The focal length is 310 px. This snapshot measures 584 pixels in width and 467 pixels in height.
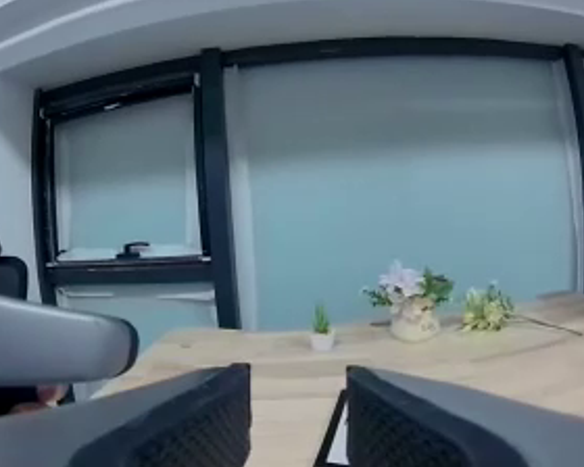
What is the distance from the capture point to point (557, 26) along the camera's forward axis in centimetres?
90.7

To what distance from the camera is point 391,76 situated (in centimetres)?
120.4

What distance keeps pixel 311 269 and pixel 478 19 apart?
3.955 feet

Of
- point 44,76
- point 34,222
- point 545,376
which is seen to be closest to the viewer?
point 545,376

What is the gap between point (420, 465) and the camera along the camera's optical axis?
0.074 metres

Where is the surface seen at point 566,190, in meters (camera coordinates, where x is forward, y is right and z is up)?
(1.172, 1.266, 0.181)

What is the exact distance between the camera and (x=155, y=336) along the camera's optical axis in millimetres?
1309

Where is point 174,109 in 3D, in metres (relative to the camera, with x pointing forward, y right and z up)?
(1.240, -0.508, 0.530)

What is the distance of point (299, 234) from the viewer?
1.277 meters

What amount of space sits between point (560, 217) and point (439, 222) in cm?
61.8

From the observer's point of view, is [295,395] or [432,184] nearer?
[295,395]

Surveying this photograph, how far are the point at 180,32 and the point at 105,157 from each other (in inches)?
26.42

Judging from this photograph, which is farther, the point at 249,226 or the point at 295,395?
the point at 249,226

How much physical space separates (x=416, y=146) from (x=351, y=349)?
877 mm

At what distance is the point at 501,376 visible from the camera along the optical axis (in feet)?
1.706

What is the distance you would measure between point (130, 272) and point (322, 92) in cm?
111.4

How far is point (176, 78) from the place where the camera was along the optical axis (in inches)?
46.34

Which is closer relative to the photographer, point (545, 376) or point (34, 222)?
point (545, 376)

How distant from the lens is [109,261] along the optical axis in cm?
128.1

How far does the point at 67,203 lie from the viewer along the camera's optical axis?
1.331m

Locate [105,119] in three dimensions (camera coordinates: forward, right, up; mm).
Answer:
(1270, -865, 518)

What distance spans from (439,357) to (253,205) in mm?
895

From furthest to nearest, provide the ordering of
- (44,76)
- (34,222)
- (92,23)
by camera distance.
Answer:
(34,222) → (44,76) → (92,23)
